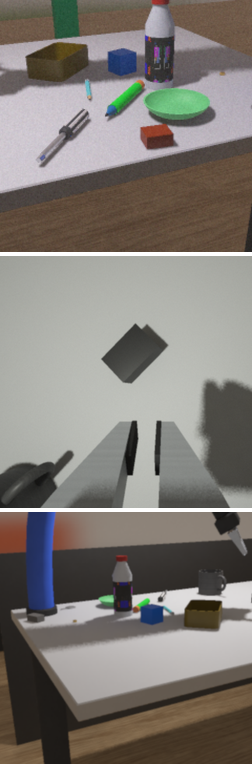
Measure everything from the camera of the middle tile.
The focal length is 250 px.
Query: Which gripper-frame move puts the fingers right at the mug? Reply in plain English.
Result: Travel 5.2in left, 5.1in down and 2.0in forward.
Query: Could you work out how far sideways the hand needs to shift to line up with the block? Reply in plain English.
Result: 1.0in left, more or less.
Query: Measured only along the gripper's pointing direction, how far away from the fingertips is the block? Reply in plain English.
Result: Around 5.5in to go.
